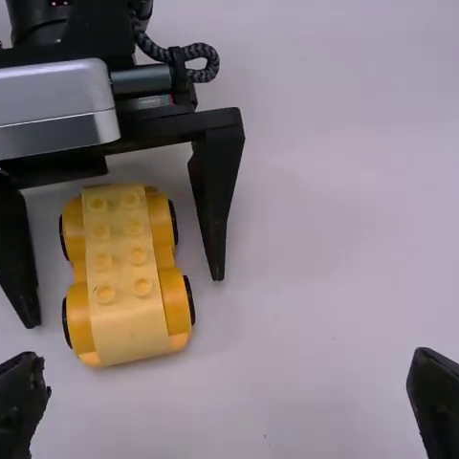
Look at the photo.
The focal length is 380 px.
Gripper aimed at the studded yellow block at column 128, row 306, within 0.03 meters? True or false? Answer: False
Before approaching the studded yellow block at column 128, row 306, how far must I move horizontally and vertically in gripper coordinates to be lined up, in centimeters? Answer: It's 4 centimeters to the left and 3 centimeters down in the gripper's frame.
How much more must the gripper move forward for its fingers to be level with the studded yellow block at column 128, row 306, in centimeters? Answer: 6 centimeters in the pointing direction.
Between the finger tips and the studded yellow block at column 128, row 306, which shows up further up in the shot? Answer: The studded yellow block at column 128, row 306 is further up in the shot.
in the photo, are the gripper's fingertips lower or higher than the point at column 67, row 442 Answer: The gripper's fingertips are higher in the photo.
